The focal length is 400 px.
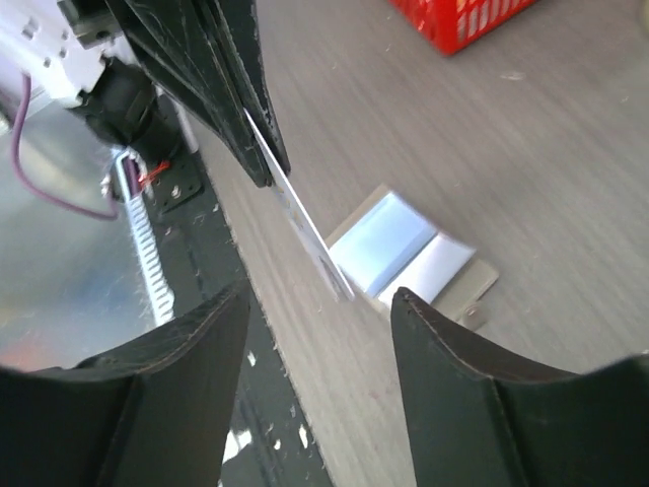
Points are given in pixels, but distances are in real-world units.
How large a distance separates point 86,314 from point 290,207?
17.61 inches

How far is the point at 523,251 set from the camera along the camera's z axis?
37.9 centimetres

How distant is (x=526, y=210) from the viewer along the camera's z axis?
39.1 centimetres

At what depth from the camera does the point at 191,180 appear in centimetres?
52.6

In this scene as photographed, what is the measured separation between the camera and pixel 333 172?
471mm

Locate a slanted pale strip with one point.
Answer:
[305, 228]

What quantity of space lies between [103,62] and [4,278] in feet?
1.22

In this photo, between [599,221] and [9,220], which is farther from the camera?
[9,220]

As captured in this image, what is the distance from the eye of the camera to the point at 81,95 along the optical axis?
0.42 metres

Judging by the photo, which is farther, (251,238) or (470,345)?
(251,238)

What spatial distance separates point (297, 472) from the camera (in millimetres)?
371

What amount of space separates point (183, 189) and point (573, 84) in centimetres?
47.6

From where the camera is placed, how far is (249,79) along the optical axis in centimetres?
14.7

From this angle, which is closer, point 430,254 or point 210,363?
point 210,363

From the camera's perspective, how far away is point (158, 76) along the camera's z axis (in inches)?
6.76

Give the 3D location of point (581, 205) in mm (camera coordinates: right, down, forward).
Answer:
(245, -36, 377)

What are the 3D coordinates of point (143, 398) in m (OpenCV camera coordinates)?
(-0.029, 0.025, 0.063)

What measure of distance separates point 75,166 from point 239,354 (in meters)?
0.62
